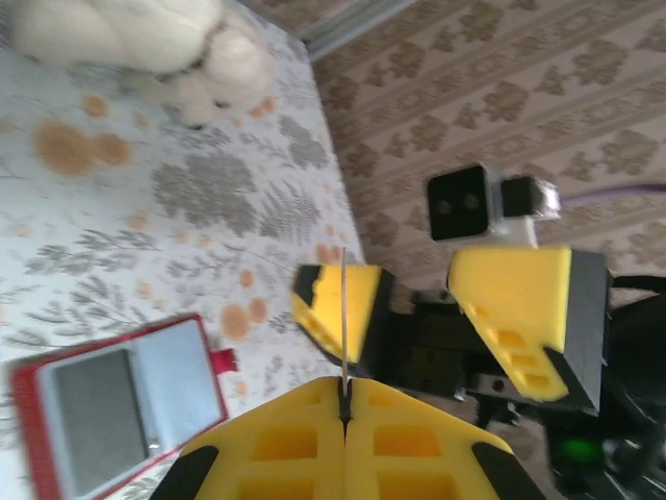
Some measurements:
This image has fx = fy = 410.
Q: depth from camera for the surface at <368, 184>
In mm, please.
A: around 792 mm
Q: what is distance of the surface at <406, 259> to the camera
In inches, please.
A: around 30.2 in
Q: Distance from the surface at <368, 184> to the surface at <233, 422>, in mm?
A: around 743 mm
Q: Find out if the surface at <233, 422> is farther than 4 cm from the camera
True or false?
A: true
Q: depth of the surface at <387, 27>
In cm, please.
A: around 74.9 cm
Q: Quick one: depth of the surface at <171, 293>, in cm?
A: around 37.2 cm
